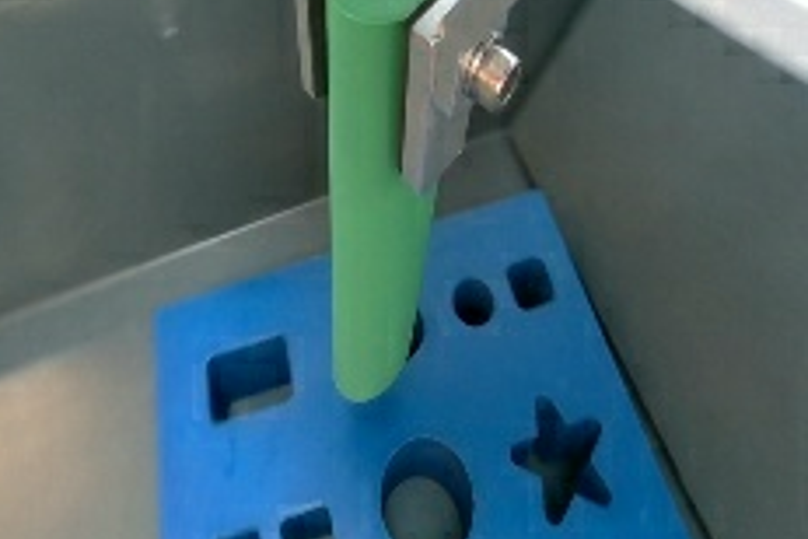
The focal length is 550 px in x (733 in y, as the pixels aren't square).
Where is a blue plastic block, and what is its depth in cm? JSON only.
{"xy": [575, 533], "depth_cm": 24.1}
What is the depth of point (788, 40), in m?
0.059
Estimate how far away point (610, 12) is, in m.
0.346
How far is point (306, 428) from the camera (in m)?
0.268
